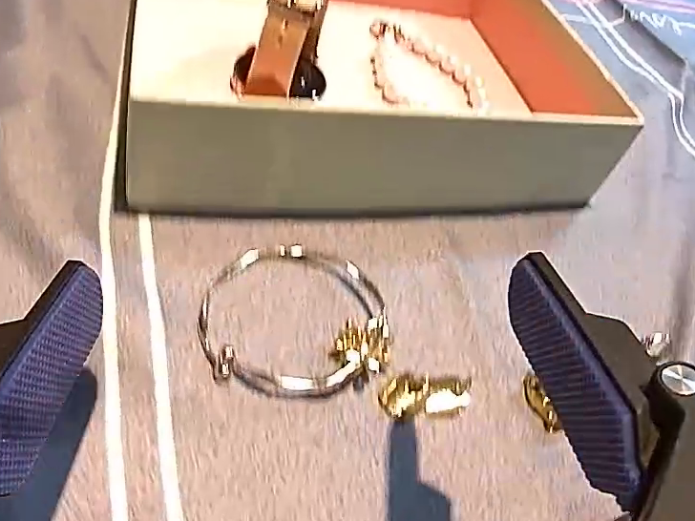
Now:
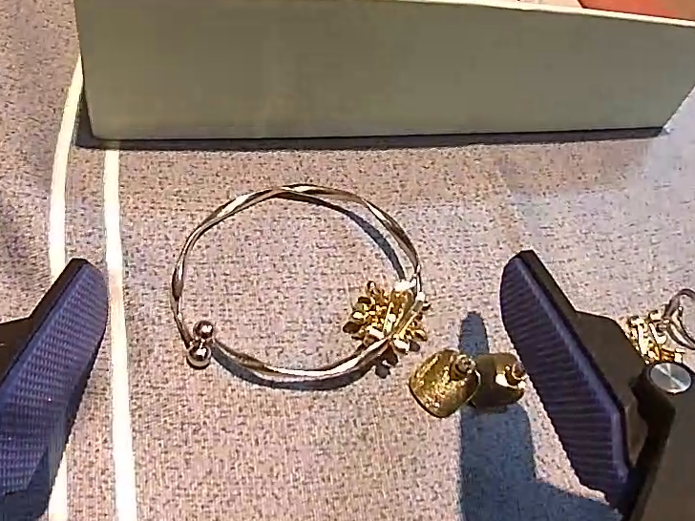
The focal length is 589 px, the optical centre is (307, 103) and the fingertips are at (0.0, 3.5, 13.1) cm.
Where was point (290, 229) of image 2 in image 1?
[286, 282]
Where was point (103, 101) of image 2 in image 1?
[140, 181]
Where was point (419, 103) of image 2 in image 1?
[385, 187]
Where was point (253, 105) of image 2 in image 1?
[258, 188]
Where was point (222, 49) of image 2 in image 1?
[236, 147]
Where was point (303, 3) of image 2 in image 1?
[300, 115]
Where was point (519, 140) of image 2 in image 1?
[465, 216]
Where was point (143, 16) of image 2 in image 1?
[178, 120]
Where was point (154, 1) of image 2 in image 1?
[187, 110]
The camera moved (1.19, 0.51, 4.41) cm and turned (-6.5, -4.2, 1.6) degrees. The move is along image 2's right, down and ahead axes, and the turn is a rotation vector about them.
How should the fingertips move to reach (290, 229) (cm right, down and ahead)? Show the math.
In image 1: (286, 282)
Lens distortion: small
Without the rotation = (286, 282) rotated by (6.5, 4.2, -1.6) degrees = (333, 211)
Parallax in x = 333 − 290 = 43 px
Pixels from centre = 333 − 307 = 26 px
Depth = (focal length × move right − pixels from centre × move ahead) ÷ parallax = (589 × 1.19 − 26 × 4.41) ÷ 43 = (700.91 − 114.66) ÷ 43 = 586.25 ÷ 43 = 13.6 cm
Right of the camera = (x − centre x) × depth ÷ focal length = (290 − 307) × 13.6 ÷ 589 = -0.4 cm
Down from the camera = (y − centre y) × depth ÷ focal length = (229 − 103) × 13.6 ÷ 589 = 2.9 cm
Offset = (right, down, depth) − fingertips = (-0.4, 2.9, 13.6) − (0.0, 3.5, 13.1) = (-0.4, -0.6, 0.5) cm
Between the fingers? maybe
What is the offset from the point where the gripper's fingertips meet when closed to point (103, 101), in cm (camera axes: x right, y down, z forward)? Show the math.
In image 1: (140, 181)
Lens distortion: small
Without the rotation = (140, 181) rotated by (6.5, 4.2, -1.6) degrees = (188, 117)
Parallax in x = 188 − 103 = 85 px
Pixels from centre = 188 − 307 = -119 px
Depth = (focal length × move right − pixels from centre × move ahead) ÷ parallax = (589 × 1.19 − (-119) × 4.41) ÷ 85 = (700.91 − (-524.79)) ÷ 85 = 1225.7 ÷ 85 = 14.4 cm
Right of the camera ≈ -5.2 cm
Down from the camera ≈ 0.0 cm
Offset = (right, down, depth) − fingertips = (-5.2, 0.0, 14.4) − (0.0, 3.5, 13.1) = (-5.2, -3.5, 1.3) cm
Between the fingers? no
